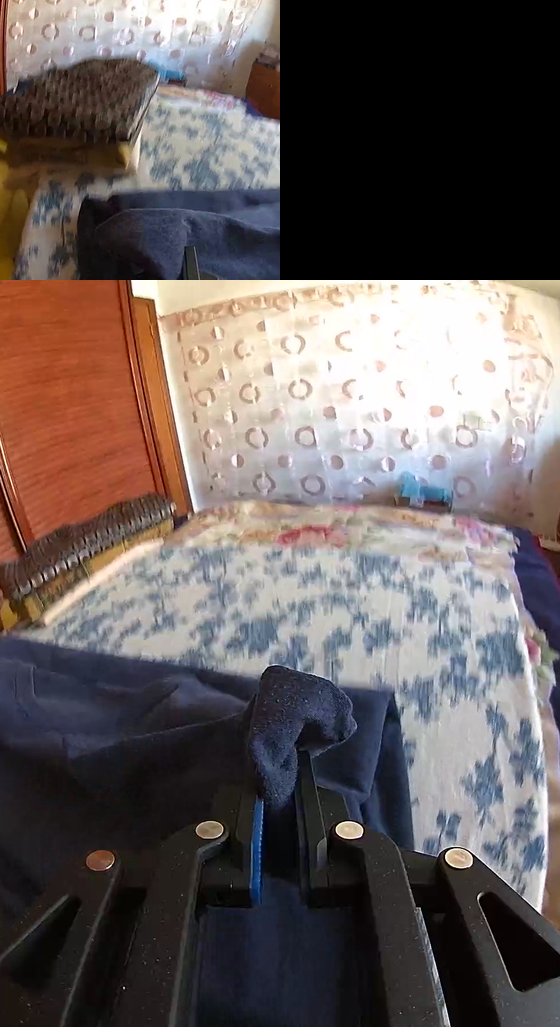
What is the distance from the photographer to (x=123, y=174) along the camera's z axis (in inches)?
11.67

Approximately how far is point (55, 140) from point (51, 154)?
0.018m

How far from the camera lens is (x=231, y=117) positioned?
1.683ft

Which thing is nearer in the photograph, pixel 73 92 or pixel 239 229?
pixel 239 229

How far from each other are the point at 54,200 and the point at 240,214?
0.190 m

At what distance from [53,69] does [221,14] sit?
2132 millimetres

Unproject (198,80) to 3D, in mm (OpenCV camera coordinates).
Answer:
(530, -574, 2305)

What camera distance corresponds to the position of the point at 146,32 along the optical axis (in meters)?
2.037

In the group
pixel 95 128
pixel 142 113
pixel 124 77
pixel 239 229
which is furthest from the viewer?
pixel 124 77

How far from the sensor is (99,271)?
16.5cm

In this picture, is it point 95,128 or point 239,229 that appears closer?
point 239,229

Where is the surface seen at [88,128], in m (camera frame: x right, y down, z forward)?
(-0.053, -0.013, 0.255)

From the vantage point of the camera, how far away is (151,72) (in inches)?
18.06

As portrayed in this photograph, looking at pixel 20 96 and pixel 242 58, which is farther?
pixel 242 58

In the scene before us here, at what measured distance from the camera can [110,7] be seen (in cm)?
188.1

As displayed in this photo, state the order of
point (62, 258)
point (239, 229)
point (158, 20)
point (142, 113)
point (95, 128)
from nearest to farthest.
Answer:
point (239, 229)
point (62, 258)
point (95, 128)
point (142, 113)
point (158, 20)

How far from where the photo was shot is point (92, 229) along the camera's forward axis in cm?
20.3

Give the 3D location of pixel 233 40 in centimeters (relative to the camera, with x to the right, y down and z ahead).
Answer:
(83.8, -99.1, 216.1)

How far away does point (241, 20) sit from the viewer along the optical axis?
6.788ft

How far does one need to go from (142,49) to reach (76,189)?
6.627ft

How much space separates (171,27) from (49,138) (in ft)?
6.784

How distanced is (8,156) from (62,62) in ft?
6.326

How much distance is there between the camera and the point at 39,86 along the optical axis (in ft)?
1.036
